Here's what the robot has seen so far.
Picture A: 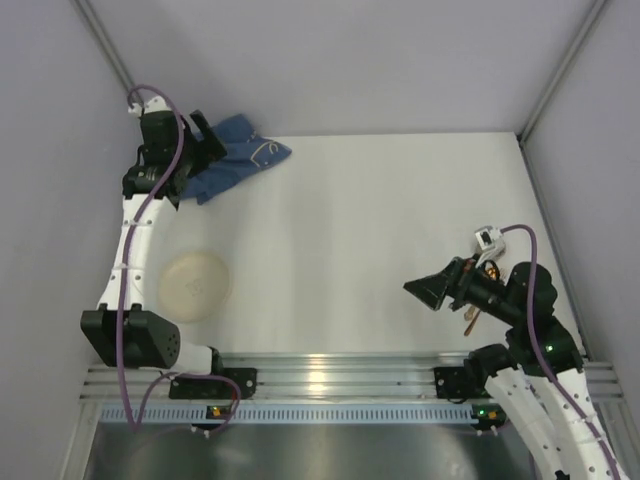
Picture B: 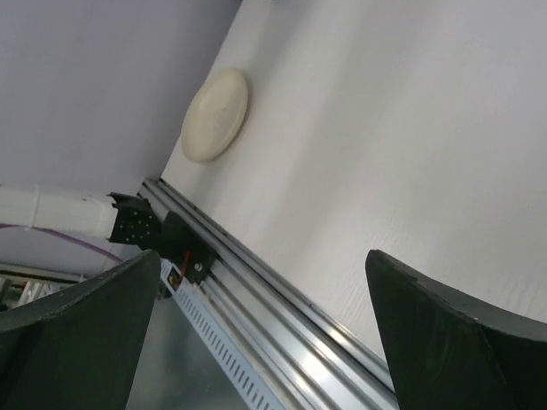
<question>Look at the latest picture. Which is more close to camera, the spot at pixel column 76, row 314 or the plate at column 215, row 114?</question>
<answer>The spot at pixel column 76, row 314</answer>
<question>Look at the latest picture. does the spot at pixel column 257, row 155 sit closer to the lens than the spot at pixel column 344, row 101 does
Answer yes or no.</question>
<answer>No</answer>
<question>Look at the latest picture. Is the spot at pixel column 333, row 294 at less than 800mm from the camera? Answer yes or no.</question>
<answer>Yes</answer>
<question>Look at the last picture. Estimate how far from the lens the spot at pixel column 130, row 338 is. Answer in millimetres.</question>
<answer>115mm</answer>
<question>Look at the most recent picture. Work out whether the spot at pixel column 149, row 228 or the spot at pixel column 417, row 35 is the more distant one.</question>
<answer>The spot at pixel column 149, row 228</answer>
